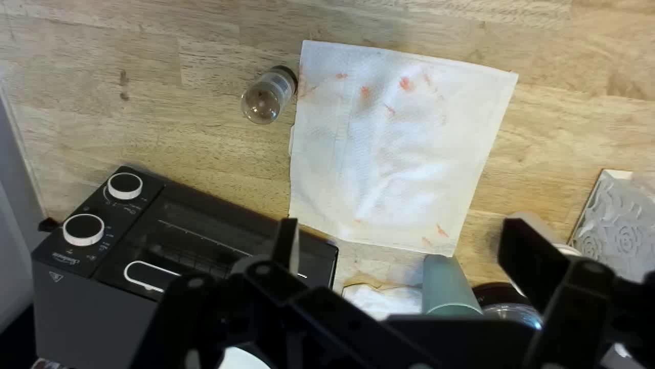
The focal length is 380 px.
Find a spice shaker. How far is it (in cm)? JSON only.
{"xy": [267, 95], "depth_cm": 40.7}
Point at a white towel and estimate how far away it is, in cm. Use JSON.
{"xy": [399, 114], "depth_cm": 50.4}
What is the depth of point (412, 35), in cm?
45.5
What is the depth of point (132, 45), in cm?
50.5
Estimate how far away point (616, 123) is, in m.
0.48
